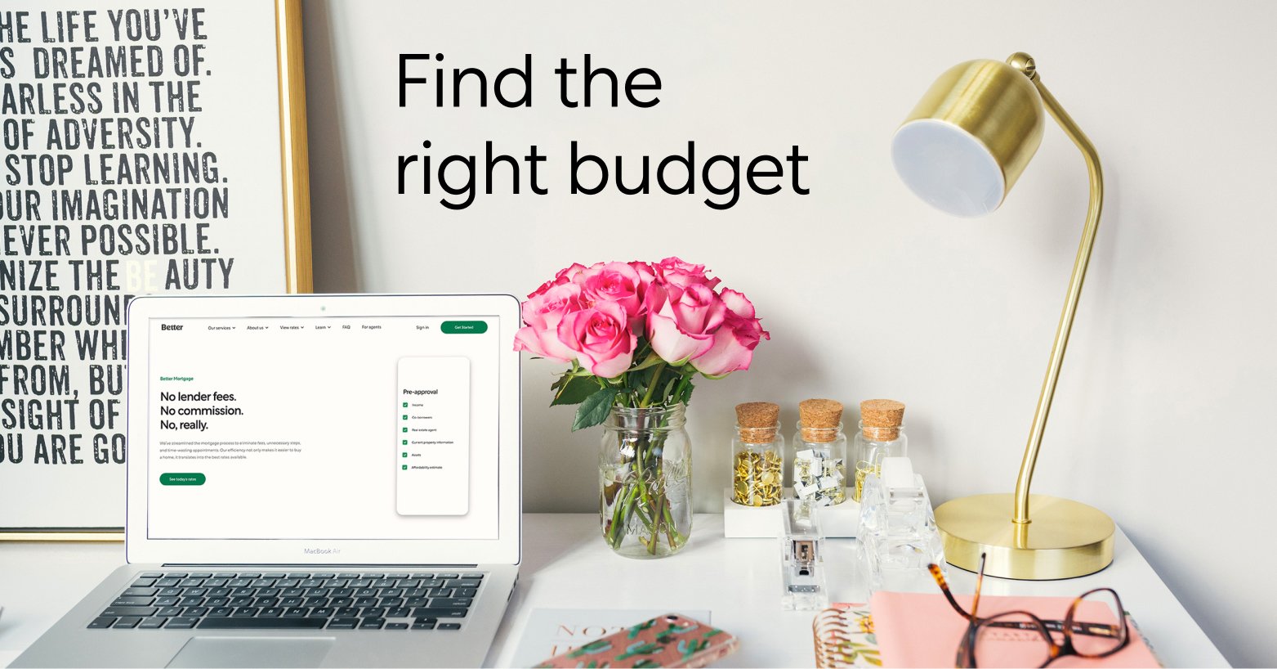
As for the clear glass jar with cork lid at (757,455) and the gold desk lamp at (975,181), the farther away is the clear glass jar with cork lid.
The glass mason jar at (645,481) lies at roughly 958 millimetres from the camera.
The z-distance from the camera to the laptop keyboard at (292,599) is 868 millimetres.
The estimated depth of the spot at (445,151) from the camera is 1063 millimetres.
